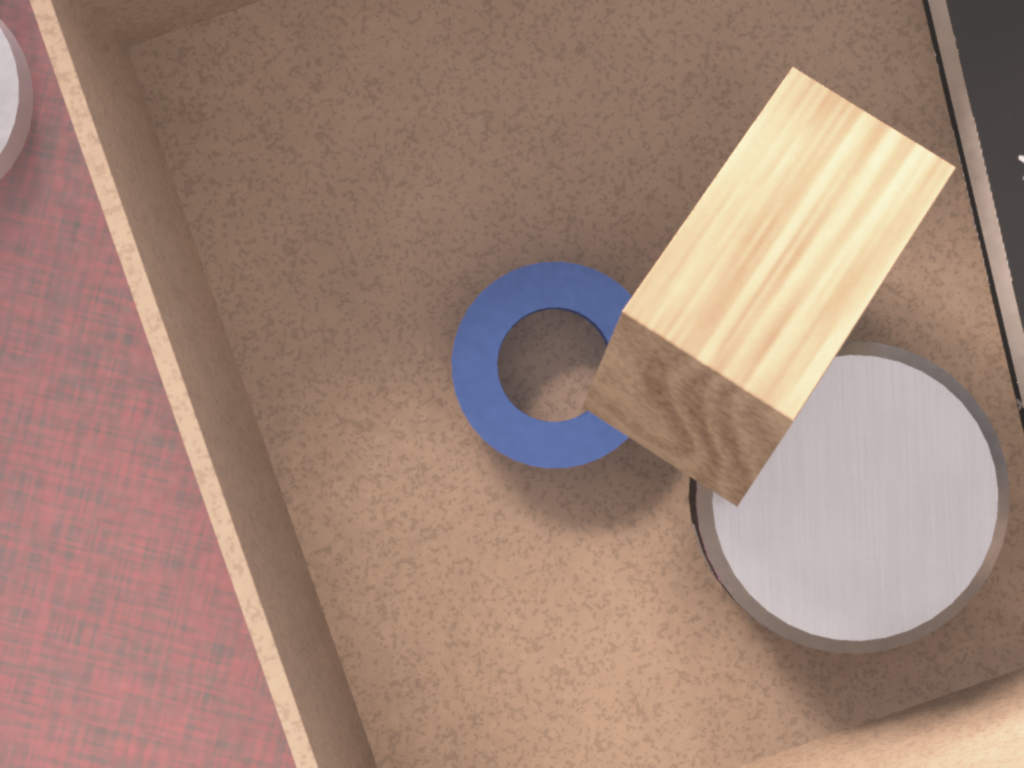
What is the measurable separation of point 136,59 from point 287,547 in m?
0.148

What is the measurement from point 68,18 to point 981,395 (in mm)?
275

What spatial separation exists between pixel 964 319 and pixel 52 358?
261 mm

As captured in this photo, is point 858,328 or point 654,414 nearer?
point 654,414

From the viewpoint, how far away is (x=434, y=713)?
2.100 ft

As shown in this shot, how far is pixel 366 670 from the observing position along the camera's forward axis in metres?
0.640

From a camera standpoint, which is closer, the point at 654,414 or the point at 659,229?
the point at 654,414

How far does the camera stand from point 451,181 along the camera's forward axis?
0.640 metres

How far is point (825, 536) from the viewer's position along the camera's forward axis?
23.82 inches

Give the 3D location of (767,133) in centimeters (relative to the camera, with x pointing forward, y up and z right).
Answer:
(55.8, 6.2, 6.3)

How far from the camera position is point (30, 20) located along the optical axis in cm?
64.3

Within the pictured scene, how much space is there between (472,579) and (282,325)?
9.0cm

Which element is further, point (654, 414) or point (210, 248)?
point (210, 248)

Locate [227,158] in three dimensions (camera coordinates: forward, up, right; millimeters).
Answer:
(640, 64, -81)

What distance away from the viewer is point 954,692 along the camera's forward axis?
2.097 ft

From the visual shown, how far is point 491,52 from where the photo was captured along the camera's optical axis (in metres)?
0.640

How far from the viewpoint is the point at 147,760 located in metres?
0.643
